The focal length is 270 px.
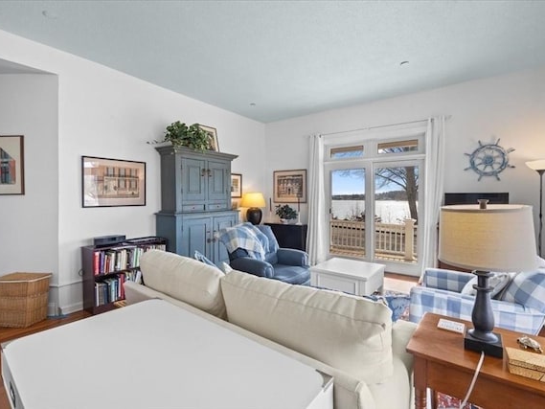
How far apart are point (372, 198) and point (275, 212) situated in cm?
195

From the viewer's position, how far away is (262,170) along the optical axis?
5.73 m

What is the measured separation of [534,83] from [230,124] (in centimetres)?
433

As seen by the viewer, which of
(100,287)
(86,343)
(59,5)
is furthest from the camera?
(100,287)

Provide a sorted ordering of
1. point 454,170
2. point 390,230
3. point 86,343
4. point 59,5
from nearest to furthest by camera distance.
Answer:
point 86,343 < point 59,5 < point 454,170 < point 390,230

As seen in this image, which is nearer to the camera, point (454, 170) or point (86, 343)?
point (86, 343)

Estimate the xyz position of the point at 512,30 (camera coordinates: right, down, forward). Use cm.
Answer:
(223, -162, 249)

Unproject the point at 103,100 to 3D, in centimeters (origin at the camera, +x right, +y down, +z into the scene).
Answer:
(-198, -123, 328)

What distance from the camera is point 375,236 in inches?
181

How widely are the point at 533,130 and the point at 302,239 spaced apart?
137 inches

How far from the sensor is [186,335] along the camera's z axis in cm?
101

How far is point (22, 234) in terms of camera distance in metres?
2.99

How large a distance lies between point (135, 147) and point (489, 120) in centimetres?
466

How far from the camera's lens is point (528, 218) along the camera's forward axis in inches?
40.3

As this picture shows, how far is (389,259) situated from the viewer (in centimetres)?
452

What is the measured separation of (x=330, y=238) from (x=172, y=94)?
355 centimetres

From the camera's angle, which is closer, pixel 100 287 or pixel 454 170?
pixel 100 287

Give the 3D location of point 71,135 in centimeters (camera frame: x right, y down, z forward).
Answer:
(-218, -75, 303)

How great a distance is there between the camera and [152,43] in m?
2.78

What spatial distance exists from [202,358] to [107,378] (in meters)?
0.25

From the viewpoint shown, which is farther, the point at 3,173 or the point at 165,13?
the point at 3,173

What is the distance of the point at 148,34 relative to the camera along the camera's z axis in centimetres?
264

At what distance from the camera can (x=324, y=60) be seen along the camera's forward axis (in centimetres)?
308
